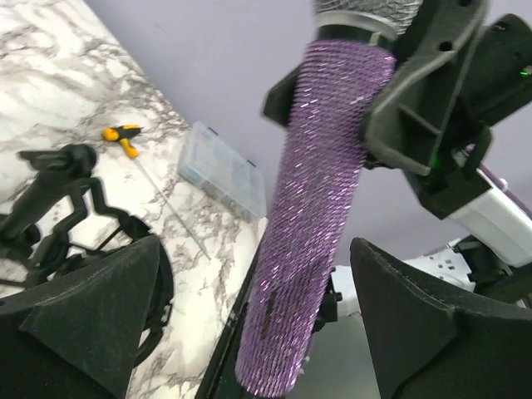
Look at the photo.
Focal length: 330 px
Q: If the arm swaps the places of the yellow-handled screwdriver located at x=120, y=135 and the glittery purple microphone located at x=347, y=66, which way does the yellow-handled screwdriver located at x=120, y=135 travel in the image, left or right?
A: right
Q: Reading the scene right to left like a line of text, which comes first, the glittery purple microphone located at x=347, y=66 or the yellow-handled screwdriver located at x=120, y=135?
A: the glittery purple microphone
